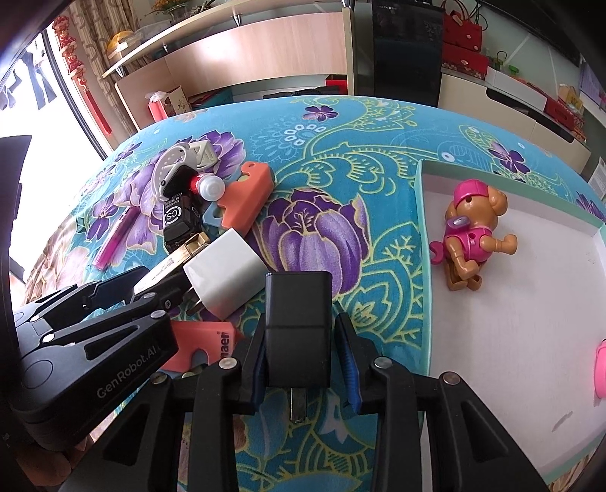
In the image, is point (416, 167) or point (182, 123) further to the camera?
point (182, 123)

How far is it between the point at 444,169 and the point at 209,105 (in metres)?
1.529

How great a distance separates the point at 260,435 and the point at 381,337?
0.085m

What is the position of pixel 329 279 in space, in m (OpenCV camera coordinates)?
(0.011, 0.008, 0.096)

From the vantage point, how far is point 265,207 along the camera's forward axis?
0.181 meters

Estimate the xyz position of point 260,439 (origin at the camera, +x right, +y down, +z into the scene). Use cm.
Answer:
(-2.2, 9.4, 9.4)

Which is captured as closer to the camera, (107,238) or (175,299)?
(175,299)

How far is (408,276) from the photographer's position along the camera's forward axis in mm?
133

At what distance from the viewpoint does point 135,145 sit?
319 mm

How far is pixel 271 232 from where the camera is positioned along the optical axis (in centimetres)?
16.7

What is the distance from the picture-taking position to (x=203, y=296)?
0.389 feet

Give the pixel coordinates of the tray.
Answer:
[424, 265]

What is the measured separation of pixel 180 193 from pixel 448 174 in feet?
0.731

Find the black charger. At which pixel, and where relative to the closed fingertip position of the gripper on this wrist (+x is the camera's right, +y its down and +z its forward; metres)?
(297, 322), offset (-0.003, -0.012, -0.040)

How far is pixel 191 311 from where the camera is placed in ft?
0.441

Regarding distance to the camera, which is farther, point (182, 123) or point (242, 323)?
point (182, 123)

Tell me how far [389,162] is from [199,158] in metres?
0.185

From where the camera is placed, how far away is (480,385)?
0.287 ft

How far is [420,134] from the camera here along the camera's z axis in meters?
0.203
